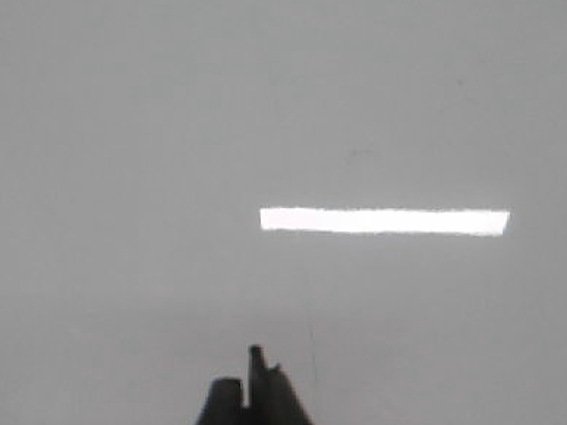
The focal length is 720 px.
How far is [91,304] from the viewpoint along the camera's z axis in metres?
0.327

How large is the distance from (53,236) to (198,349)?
8.6 cm

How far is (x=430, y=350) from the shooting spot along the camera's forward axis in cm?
31.6

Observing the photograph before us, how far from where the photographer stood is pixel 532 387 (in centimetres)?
31.3

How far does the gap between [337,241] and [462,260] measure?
2.13 inches

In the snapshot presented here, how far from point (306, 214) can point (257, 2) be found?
0.330ft

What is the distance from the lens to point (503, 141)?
0.324 meters

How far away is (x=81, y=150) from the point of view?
0.334m

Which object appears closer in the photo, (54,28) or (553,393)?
(553,393)

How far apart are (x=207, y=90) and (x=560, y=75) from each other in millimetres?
156

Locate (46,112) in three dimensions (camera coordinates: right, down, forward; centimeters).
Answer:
(-11.2, -4.7, 33.7)

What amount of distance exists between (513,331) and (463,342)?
0.021 m

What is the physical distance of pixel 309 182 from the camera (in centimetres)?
32.7

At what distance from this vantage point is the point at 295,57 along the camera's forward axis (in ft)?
1.090

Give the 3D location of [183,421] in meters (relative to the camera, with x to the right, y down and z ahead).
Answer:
(-0.045, 0.094, 0.321)

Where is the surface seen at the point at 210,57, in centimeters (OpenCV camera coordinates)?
(-3.4, -7.1, 33.4)

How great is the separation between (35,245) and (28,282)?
1.7cm

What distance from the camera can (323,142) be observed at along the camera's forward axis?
0.328 meters

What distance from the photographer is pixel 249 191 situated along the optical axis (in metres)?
0.328
